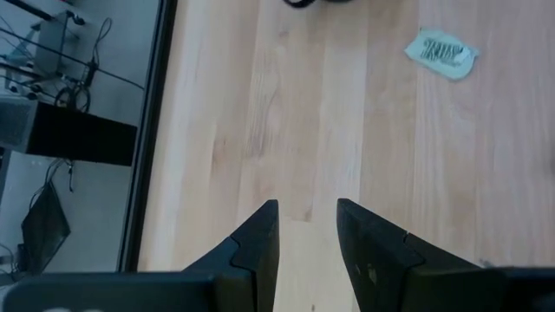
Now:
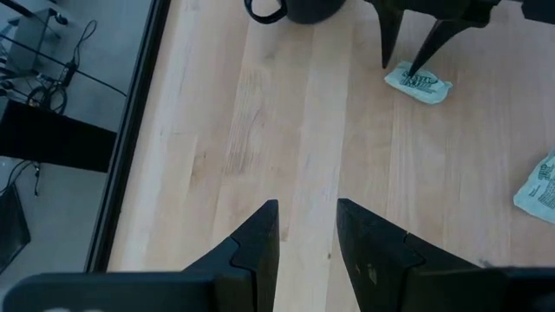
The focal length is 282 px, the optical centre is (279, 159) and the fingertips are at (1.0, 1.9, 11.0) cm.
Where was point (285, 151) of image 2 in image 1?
[305, 130]
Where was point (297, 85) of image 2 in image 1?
[313, 62]
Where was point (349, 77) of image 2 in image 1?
[368, 50]
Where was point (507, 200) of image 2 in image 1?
[548, 168]
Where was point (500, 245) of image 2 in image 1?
[541, 218]
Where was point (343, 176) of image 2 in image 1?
[366, 151]
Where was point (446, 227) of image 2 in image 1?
[478, 199]
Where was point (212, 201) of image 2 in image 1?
[234, 184]
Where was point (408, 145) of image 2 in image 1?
[433, 116]
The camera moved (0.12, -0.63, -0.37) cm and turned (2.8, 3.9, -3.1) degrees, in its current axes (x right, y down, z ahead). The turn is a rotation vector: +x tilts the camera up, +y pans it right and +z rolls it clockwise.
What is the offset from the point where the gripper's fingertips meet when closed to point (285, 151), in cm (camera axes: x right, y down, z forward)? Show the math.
Match in image 1: (305, 130)
Lens distortion: small
Corrected for the turn = (305, 130) rotated by (-2.8, -3.9, 3.1) degrees = (287, 145)
Parallax in y = 145 - 151 = -6 px, too small to triangulate
Depth by eye ≈ 31.7 cm
Right of the camera = (x - centre x) * depth / focal length = (285 - 279) * 31.7 / 282 = 0.7 cm
Down from the camera = (y - centre y) * depth / focal length = (151 - 159) * 31.7 / 282 = -0.9 cm
From the fingertips = (right, down, depth) - fingertips = (0.7, -0.9, 31.7) - (1.0, 1.9, 11.0) = (-0.3, -2.8, 20.7) cm
Between the fingers? no
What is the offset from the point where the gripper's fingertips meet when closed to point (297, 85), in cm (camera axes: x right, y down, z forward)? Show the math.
Match in image 1: (313, 62)
Lens distortion: small
Corrected for the turn = (313, 62) rotated by (-2.8, -3.9, 3.1) degrees = (298, 79)
Parallax in y = 79 - 85 = -6 px, too small to triangulate
Depth by eye ≈ 33.2 cm
Right of the camera = (x - centre x) * depth / focal length = (297 - 279) * 33.2 / 282 = 2.1 cm
Down from the camera = (y - centre y) * depth / focal length = (85 - 159) * 33.2 / 282 = -8.7 cm
From the fingertips = (right, down, depth) - fingertips = (2.1, -8.7, 33.2) - (1.0, 1.9, 11.0) = (1.1, -10.6, 22.2) cm
Between the fingers? no
